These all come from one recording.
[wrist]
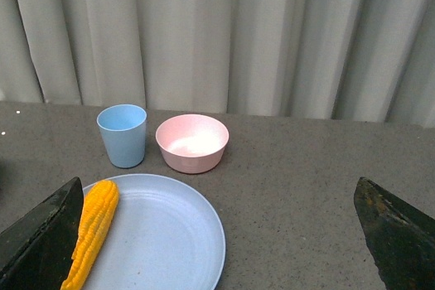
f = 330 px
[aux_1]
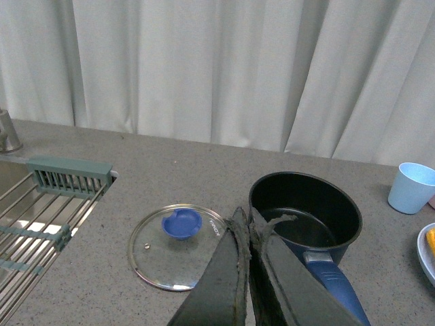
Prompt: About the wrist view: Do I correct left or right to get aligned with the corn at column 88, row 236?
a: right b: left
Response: b

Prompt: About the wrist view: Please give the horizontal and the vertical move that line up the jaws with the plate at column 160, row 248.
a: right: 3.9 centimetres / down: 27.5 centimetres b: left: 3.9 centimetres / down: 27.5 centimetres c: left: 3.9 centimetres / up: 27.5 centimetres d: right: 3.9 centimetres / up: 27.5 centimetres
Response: b

